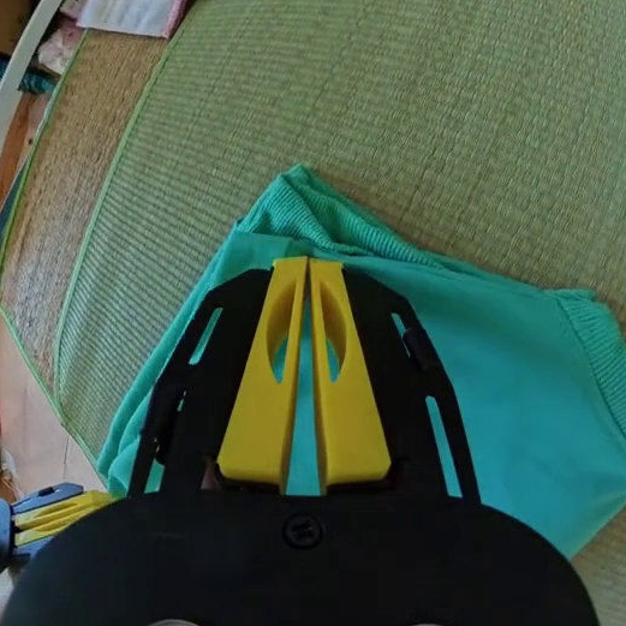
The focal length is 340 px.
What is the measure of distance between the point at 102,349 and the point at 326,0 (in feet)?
1.52

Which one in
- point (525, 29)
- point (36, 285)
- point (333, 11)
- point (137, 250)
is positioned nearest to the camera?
point (525, 29)

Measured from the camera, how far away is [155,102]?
33.1 cm

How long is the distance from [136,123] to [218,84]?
0.447 feet

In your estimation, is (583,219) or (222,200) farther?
(222,200)

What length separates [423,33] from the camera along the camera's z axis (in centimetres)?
21.0

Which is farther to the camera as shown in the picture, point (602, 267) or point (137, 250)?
point (137, 250)

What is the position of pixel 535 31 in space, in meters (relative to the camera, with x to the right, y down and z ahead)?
(0.184, -0.219, 0.176)

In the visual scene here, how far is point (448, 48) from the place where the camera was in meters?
0.20

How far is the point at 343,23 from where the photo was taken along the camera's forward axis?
0.23 m

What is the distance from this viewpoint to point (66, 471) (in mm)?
1766

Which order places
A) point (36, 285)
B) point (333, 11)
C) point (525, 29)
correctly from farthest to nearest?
point (36, 285) → point (333, 11) → point (525, 29)

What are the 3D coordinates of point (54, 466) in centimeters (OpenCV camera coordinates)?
(-179.5, 113.9, 185.5)

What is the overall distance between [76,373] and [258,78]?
1.416 ft

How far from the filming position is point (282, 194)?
0.23 metres

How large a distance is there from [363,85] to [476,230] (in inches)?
5.73

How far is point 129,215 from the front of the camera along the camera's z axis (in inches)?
13.64

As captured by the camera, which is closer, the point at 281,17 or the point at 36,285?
the point at 281,17

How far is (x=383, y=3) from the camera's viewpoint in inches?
8.63

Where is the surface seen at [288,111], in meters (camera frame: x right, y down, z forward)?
(-0.020, -0.173, 0.258)

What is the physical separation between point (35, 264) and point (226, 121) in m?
0.45

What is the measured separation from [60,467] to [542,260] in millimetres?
2700

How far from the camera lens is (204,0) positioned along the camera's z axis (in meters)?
0.30
